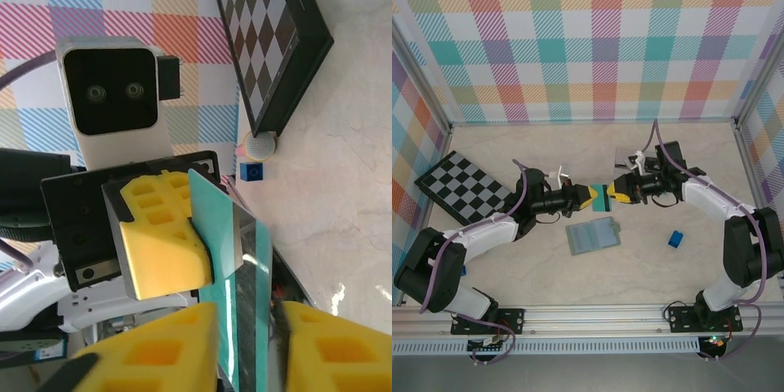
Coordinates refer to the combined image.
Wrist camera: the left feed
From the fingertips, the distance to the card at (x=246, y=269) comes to 1.4 cm.
